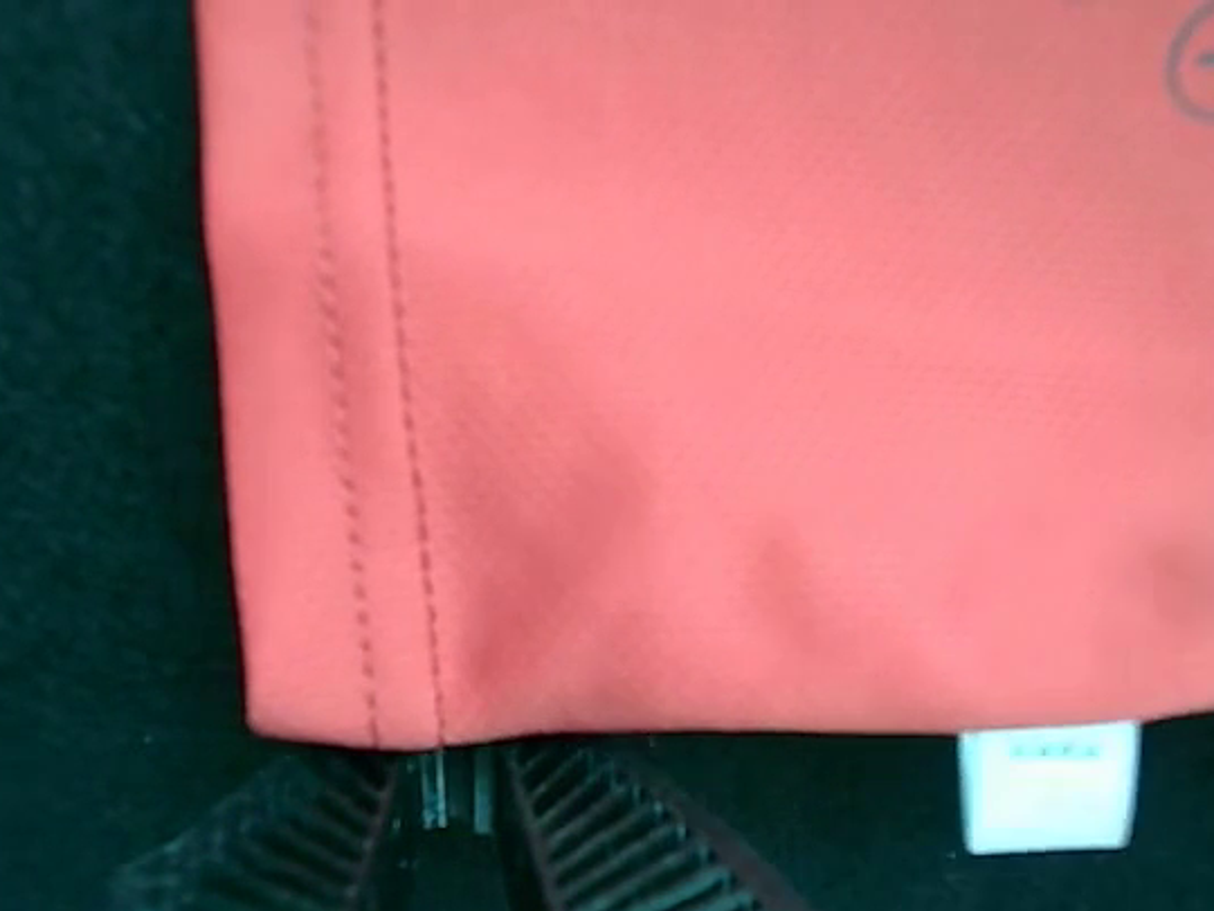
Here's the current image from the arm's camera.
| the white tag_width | 2 cm |
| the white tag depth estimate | 12 cm |
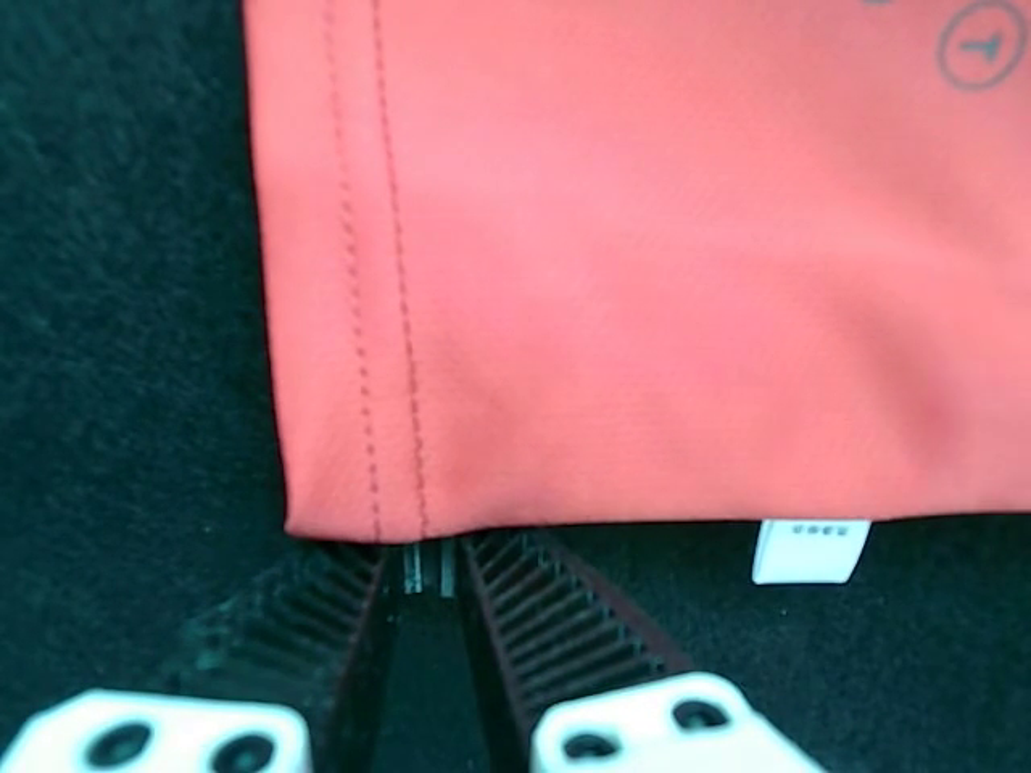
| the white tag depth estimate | 12 cm |
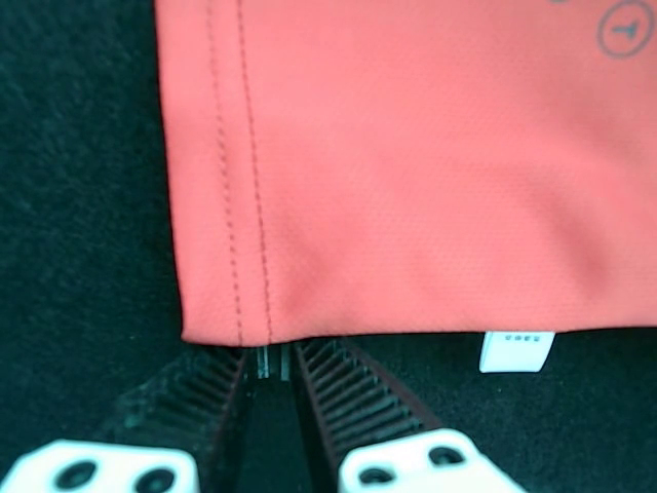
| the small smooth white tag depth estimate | 12 cm |
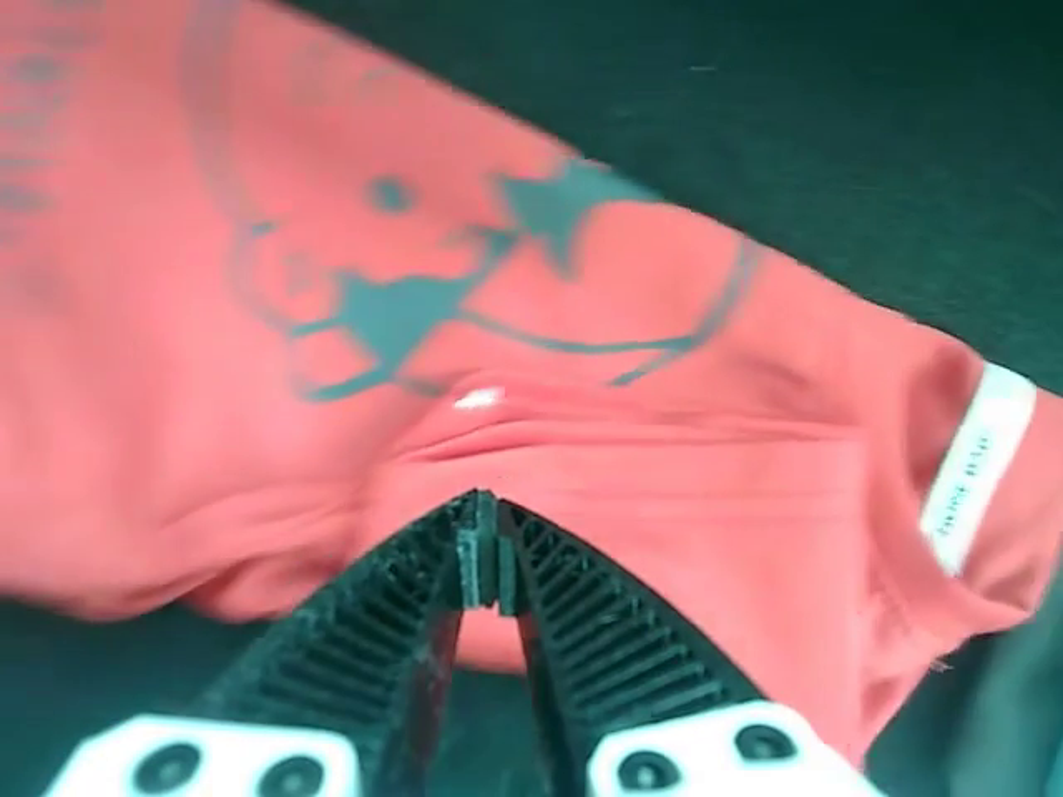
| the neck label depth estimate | 18 cm |
